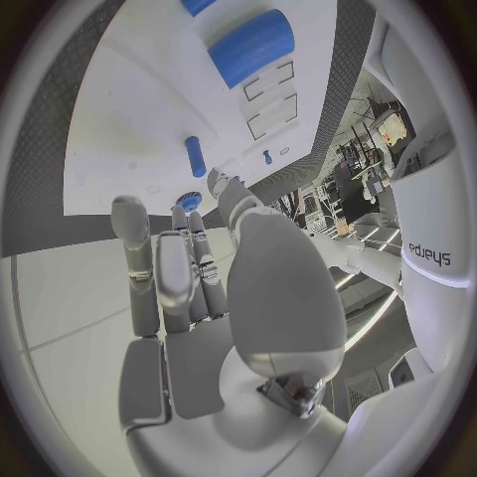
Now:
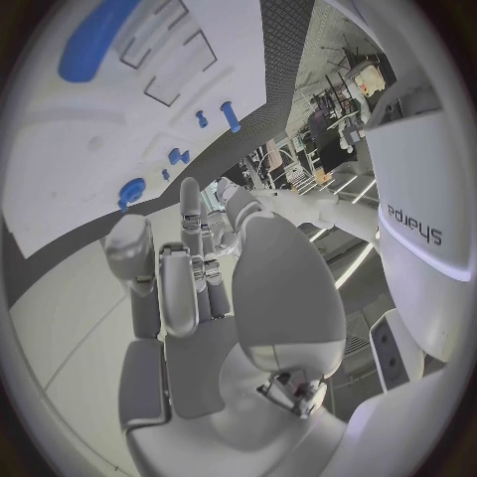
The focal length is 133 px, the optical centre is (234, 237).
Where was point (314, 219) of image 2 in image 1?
[342, 263]
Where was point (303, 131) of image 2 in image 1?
[328, 181]
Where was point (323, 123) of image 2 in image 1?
[348, 173]
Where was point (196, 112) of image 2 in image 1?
[264, 151]
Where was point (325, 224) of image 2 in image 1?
[352, 269]
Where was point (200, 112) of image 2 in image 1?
[266, 151]
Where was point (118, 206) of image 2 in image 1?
[170, 212]
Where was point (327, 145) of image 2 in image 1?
[350, 196]
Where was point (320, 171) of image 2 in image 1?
[342, 221]
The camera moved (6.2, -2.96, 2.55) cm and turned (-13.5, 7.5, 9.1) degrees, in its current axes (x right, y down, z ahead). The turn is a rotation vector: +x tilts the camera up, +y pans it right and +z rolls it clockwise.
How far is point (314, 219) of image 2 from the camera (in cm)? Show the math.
Match in image 1: (342, 263)
Lens distortion: too large to triangulate
Depth ~ 40.8 cm
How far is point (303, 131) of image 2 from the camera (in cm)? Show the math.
Match in image 1: (328, 181)
Lens distortion: too large to triangulate
Depth ~ 288.1 cm
